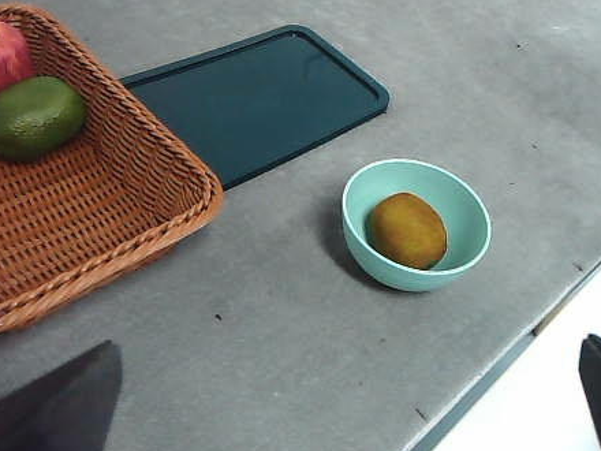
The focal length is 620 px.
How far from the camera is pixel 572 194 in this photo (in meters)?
0.600

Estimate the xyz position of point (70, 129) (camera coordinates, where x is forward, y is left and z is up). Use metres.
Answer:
(0.498, 0.177, 0.075)

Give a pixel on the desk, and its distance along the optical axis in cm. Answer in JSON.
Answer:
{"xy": [480, 41], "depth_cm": 76.4}

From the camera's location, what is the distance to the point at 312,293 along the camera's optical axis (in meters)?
0.479

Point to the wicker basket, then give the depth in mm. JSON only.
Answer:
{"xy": [71, 233], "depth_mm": 471}

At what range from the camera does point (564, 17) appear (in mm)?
845

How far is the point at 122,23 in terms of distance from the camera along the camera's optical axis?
663 millimetres

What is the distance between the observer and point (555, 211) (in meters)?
0.581

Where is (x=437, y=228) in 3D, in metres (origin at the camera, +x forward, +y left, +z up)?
(0.488, -0.110, -0.003)

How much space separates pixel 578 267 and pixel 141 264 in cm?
37.1

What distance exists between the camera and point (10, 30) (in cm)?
50.4

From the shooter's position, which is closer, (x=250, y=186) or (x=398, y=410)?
(x=398, y=410)

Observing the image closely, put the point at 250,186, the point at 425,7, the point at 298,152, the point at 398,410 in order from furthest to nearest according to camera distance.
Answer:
the point at 425,7 → the point at 298,152 → the point at 250,186 → the point at 398,410

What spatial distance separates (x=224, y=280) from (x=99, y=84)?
0.189m

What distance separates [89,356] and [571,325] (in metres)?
0.461

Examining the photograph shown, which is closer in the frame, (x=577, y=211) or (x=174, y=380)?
(x=174, y=380)

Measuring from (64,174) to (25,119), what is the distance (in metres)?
0.052

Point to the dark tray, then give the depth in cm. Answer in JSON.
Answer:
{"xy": [254, 97], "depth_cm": 61.7}

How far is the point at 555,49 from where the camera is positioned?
78.0 centimetres

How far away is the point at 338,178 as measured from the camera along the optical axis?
0.567m
